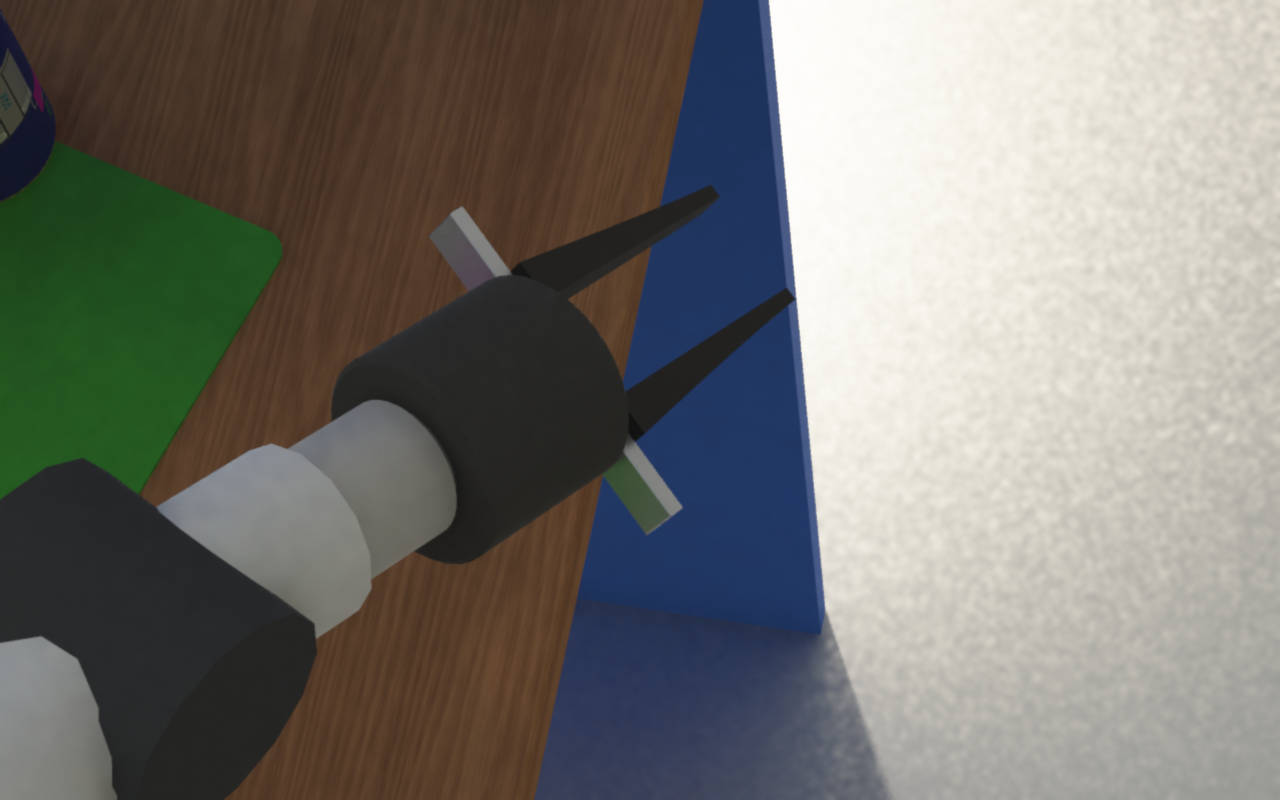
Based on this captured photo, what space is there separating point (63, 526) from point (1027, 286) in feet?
4.894

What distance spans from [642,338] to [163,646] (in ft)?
3.132

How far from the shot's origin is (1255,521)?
2.141 m

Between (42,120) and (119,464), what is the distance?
0.498 feet

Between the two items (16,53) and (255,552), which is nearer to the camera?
(255,552)

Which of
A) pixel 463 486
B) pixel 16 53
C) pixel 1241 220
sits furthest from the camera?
pixel 1241 220

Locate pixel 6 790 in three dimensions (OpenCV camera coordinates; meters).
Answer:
(-0.165, 0.102, 0.780)

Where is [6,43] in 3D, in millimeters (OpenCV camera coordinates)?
(-250, -141, 1181)

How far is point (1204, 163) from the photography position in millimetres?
2266

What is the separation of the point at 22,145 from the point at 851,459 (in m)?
1.062

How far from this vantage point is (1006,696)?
2.102m

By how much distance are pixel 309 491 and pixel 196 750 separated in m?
0.084

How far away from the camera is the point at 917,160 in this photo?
2.289 meters

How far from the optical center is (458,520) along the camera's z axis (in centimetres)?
90.4

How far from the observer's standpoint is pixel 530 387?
2.946 feet

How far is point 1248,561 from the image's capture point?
6.984 ft

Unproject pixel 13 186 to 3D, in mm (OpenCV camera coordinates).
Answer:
(-258, -88, 1232)

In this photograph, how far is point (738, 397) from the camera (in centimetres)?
178.8

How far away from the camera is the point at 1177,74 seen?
2300 millimetres

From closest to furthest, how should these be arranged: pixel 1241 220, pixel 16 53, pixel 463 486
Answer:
pixel 463 486 → pixel 16 53 → pixel 1241 220

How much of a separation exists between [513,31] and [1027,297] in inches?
40.78

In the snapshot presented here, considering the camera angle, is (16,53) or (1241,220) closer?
(16,53)
